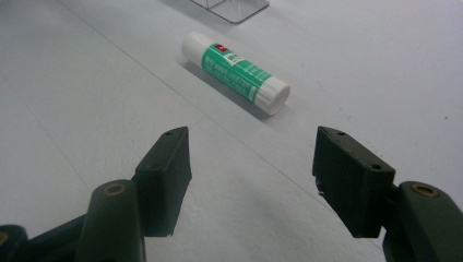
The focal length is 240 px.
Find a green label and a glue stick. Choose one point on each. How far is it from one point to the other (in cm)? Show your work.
Green label: at (234, 70), depth ≈ 17.7 cm
Glue stick: at (258, 85), depth ≈ 16.9 cm
Gap in the image plane ≈ 2.1 cm
Depth gap = 17.7 − 16.9 = 0.8 cm
Distance = √(gap in the image plane² + depth gap²) = √(2.1² + 0.8²) = 2.2 cm
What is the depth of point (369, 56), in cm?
21.8
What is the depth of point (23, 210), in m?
0.147
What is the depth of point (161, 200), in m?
0.072
